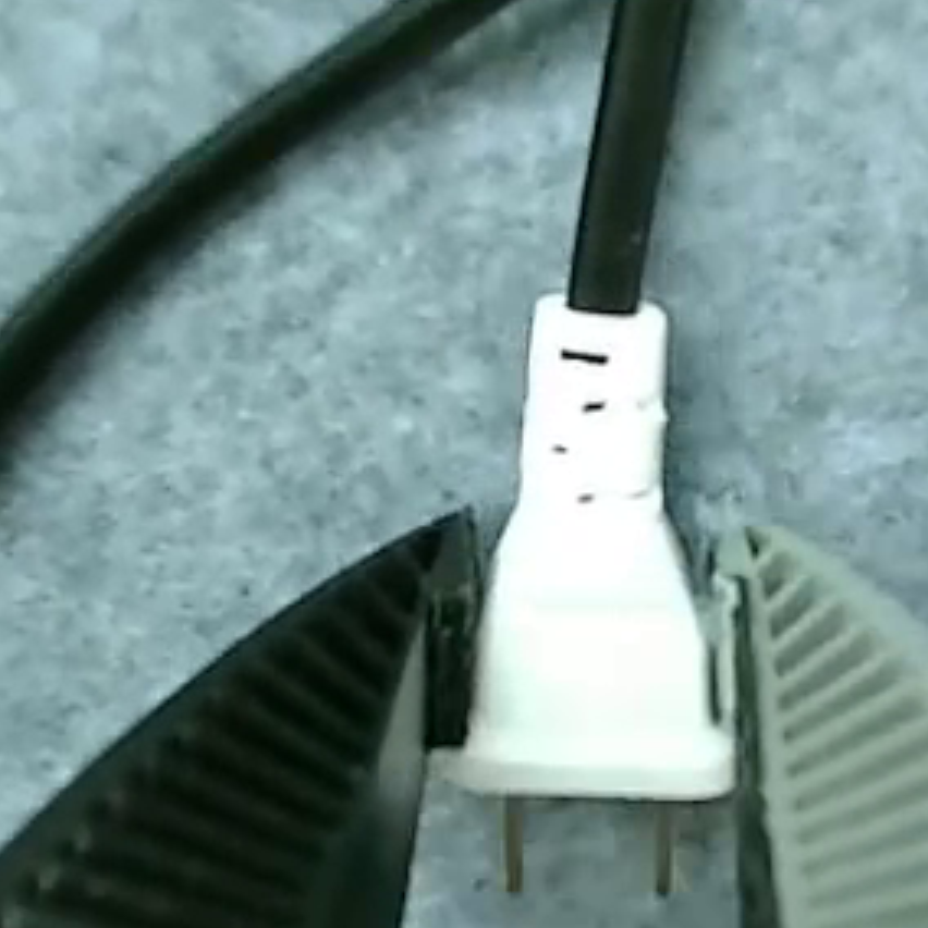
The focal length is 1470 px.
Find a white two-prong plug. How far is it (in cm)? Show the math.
Location: (593, 691)
Endpoints: (590, 796), (610, 316)
Apparent span = sqrt((610 - 590)^2 + (796 - 316)^2) = 480 px
True span: about 3.7 cm
Distance from the camera = focal length * true span / apparent span = 1470 * 3.7 / 480 = 11.3 cm
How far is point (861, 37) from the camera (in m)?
0.106
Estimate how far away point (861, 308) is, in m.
0.115
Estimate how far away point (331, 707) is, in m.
0.101
